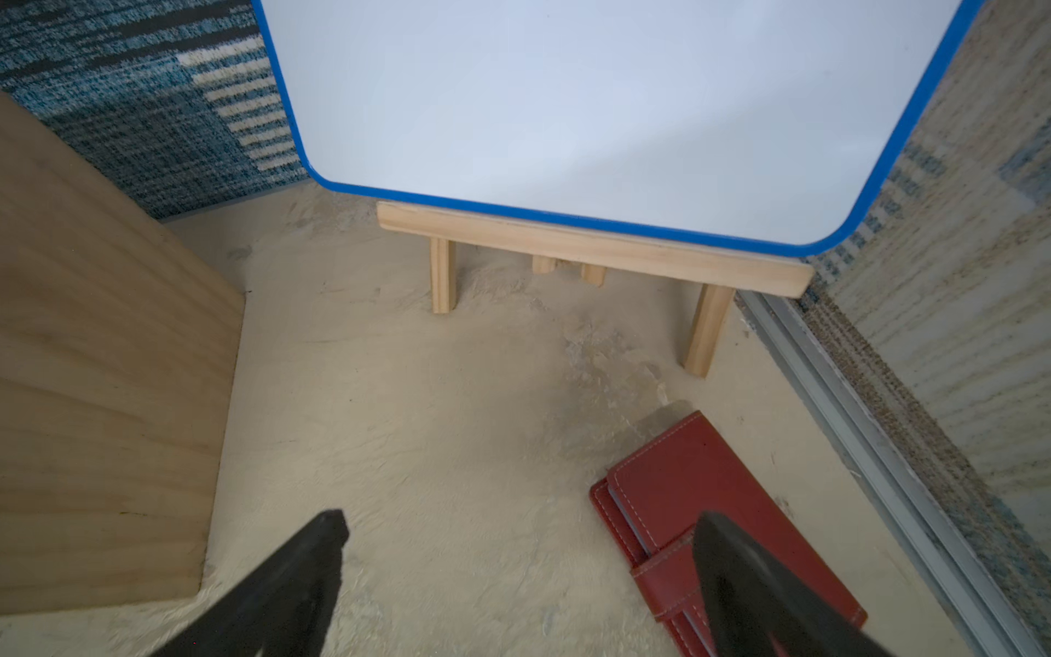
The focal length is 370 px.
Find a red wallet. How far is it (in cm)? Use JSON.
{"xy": [684, 475], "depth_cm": 19.5}
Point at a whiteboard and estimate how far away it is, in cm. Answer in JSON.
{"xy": [706, 121], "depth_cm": 15.8}
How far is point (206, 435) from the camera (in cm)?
23.3
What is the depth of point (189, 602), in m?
0.203
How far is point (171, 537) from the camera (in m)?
0.197
